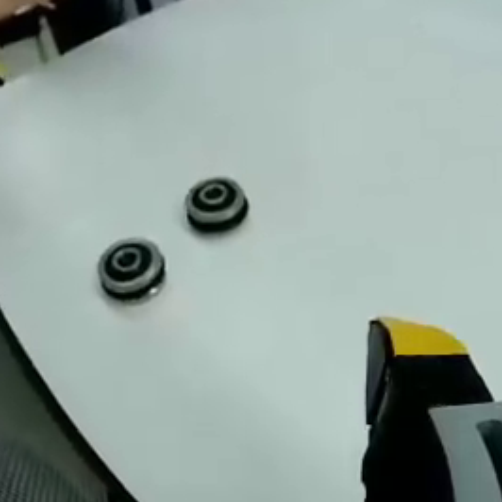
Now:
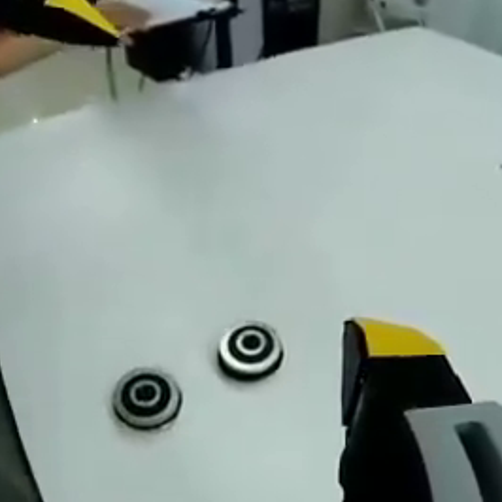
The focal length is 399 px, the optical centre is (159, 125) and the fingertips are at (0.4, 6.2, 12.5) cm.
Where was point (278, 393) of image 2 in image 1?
[251, 242]
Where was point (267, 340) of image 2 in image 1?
[228, 190]
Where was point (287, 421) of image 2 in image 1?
[267, 273]
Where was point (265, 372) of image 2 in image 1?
[233, 219]
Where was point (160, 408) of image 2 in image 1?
[143, 269]
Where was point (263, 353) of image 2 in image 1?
[227, 201]
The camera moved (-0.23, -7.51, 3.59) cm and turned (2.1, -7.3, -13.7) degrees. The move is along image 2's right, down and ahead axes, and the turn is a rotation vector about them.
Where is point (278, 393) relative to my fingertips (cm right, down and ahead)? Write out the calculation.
In image 1: (251, 242)
Lens distortion: too large to triangulate
Depth by eye ≈ 21.0 cm
Right of the camera ≈ 7.7 cm
Down from the camera ≈ 17.5 cm
Offset = (right, down, depth) - fingertips = (7.7, 17.5, 21.0) - (0.4, 6.2, 12.5) = (7.3, 11.3, 8.5) cm
If I closed now, would that point be between the fingertips? no
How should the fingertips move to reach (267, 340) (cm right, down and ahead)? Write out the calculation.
In image 1: (228, 190)
Lens distortion: too large to triangulate
Depth by eye ≈ 23.2 cm
Right of the camera ≈ 7.2 cm
Down from the camera ≈ 14.3 cm
Offset = (right, down, depth) - fingertips = (7.2, 14.3, 23.2) - (0.4, 6.2, 12.5) = (6.8, 8.1, 10.7) cm
If I closed now, would that point be between the fingertips? no
